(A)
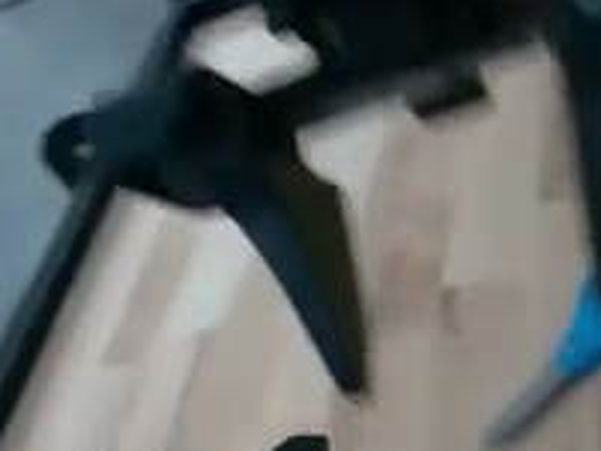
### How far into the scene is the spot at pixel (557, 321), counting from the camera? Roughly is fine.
Around 414 mm.

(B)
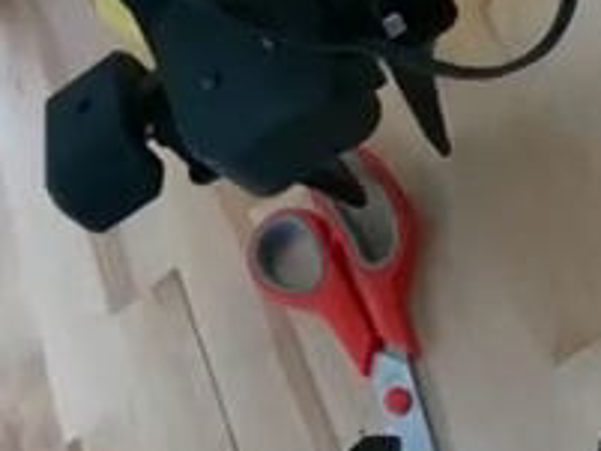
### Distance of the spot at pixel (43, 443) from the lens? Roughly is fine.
Maybe 466 mm.

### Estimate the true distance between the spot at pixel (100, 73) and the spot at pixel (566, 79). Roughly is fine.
About 170 mm, straight-line.

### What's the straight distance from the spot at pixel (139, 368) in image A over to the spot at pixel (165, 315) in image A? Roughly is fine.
Roughly 37 mm.

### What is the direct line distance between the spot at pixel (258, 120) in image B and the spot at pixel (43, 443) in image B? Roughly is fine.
Roughly 268 mm.

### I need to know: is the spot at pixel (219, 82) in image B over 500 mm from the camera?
No.

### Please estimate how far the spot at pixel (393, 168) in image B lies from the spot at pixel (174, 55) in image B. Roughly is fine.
Just about 149 mm.

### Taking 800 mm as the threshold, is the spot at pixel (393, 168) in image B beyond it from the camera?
No.

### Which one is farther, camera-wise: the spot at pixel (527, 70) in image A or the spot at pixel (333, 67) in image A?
The more distant is the spot at pixel (527, 70) in image A.

